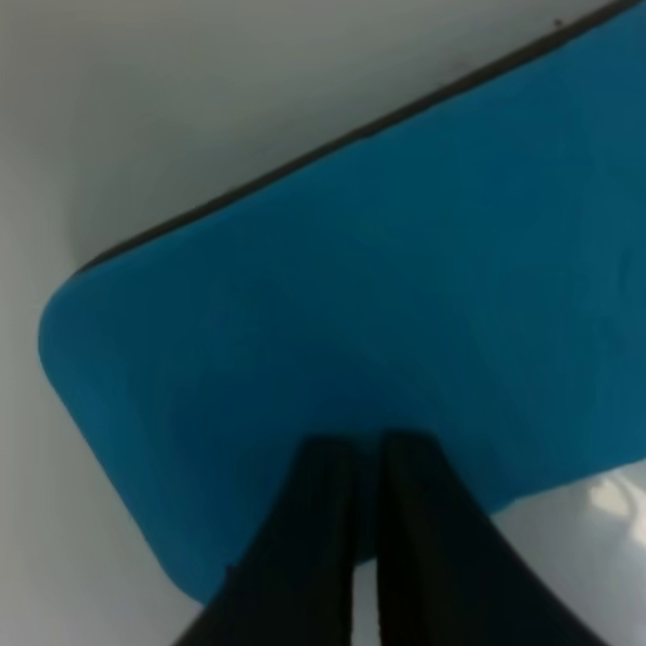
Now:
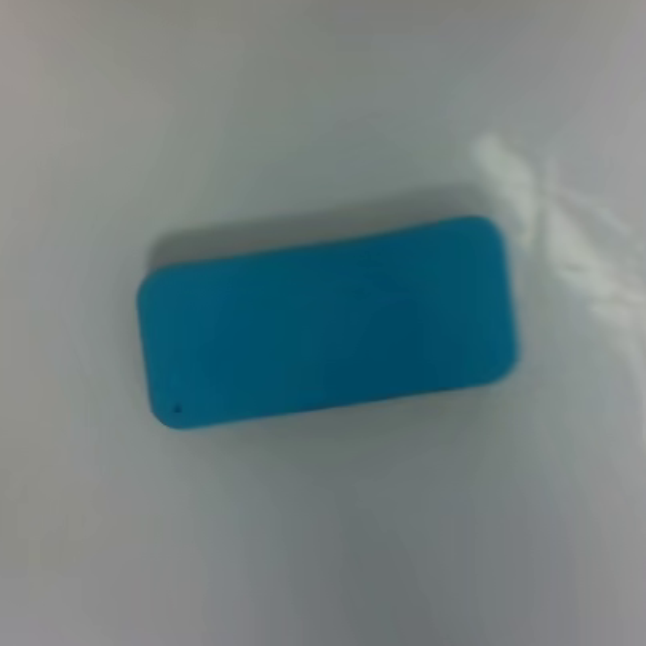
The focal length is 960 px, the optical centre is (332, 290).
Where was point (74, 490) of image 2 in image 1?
out of view
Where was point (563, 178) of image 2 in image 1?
out of view
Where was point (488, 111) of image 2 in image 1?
out of view
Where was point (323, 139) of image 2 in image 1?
out of view
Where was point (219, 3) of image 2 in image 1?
out of view
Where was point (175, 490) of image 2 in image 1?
out of view
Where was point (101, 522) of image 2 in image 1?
out of view
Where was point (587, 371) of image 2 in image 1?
out of view
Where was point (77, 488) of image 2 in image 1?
out of view
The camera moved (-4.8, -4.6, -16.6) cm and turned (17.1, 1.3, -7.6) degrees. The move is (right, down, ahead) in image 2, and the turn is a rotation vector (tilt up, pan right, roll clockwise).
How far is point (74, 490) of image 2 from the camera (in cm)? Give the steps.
Same point in image 1: out of view, so can't triangulate
Estimated depth ≈ 28.3 cm
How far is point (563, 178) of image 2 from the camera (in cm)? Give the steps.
Same point in image 1: out of view, so can't triangulate
Estimated depth ≈ 26.5 cm
